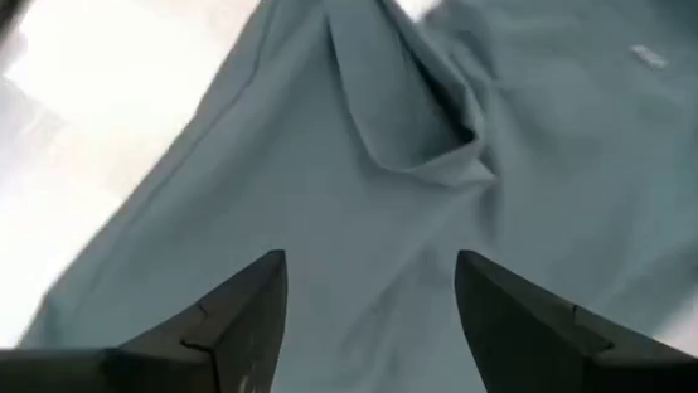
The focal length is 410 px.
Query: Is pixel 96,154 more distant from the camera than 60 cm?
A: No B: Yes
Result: A
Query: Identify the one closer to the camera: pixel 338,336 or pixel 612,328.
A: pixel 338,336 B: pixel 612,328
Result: B
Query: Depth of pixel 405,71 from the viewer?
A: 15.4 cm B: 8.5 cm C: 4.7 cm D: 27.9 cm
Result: D
